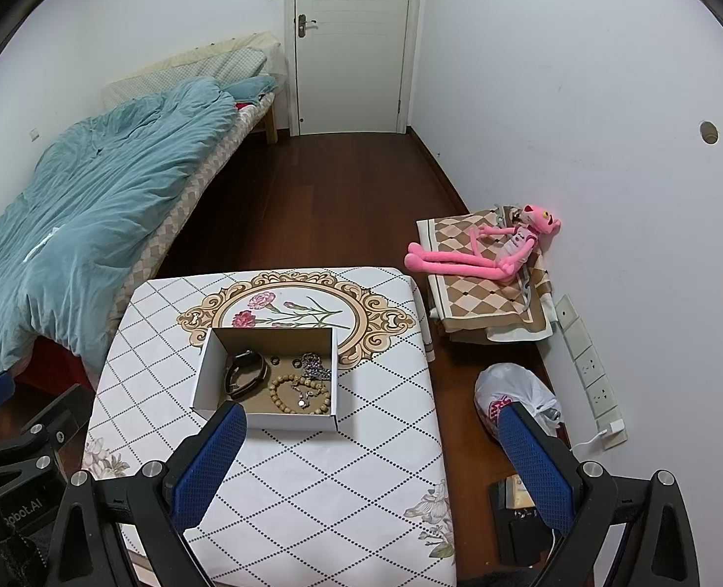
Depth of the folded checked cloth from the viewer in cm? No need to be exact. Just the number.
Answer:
81
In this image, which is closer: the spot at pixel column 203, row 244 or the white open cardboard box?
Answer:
white open cardboard box
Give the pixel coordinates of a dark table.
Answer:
not in frame
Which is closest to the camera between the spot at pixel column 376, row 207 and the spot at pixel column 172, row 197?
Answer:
spot at pixel column 172, row 197
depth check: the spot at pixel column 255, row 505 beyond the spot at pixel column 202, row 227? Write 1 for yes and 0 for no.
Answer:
0
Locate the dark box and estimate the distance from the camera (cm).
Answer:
column 519, row 524, 54 centimetres
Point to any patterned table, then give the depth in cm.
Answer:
column 325, row 500, 30 centimetres
